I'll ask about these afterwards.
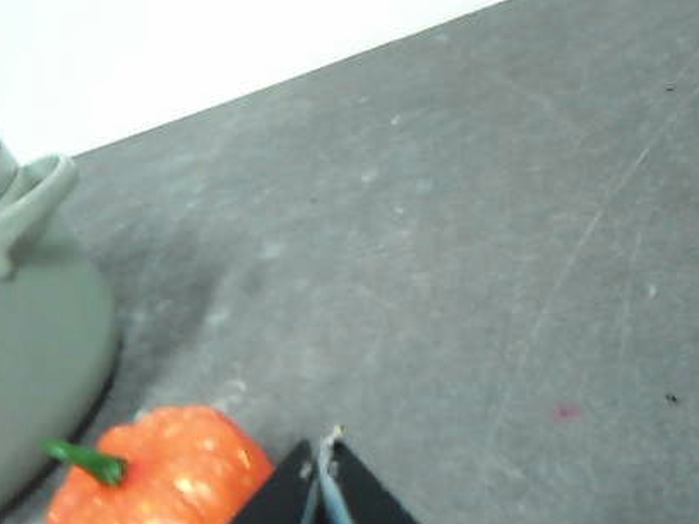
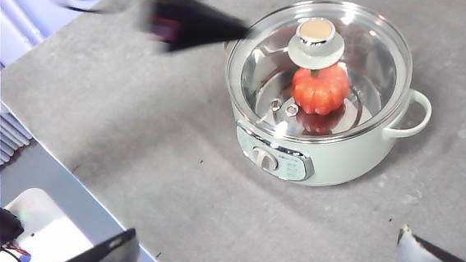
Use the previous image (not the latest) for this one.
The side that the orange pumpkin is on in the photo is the left.
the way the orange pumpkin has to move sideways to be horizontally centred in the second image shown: left.
